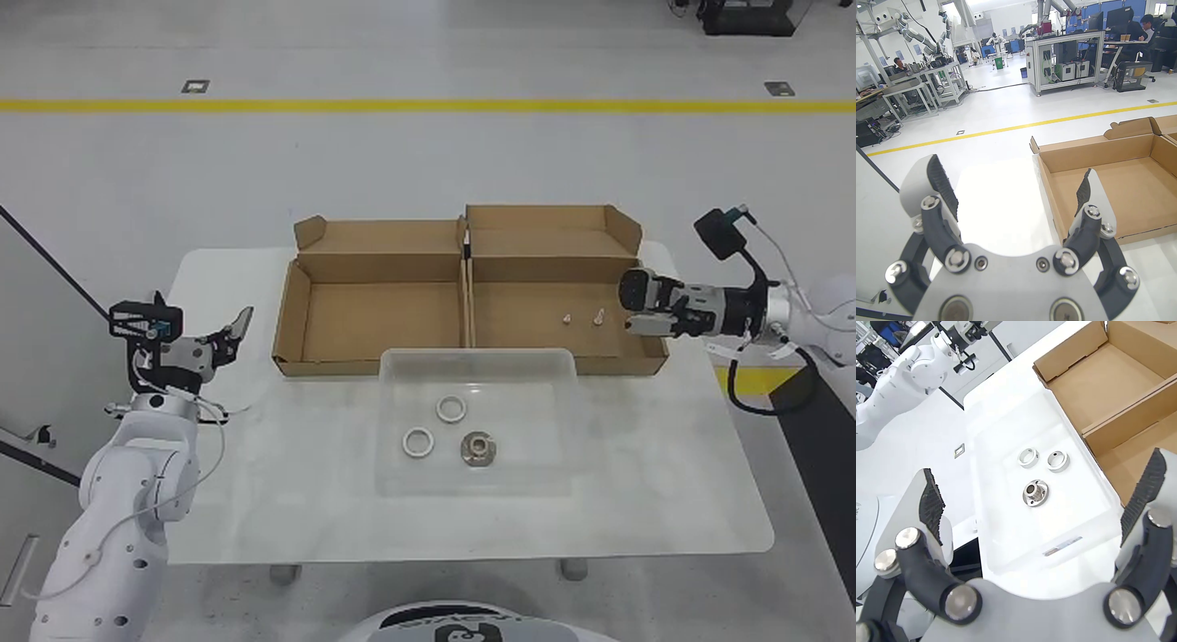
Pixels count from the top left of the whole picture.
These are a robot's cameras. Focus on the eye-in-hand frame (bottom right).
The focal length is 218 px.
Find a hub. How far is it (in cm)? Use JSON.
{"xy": [1034, 492], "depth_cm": 40.7}
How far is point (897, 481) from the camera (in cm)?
222.8
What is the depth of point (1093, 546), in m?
0.33
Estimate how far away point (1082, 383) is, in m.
0.54
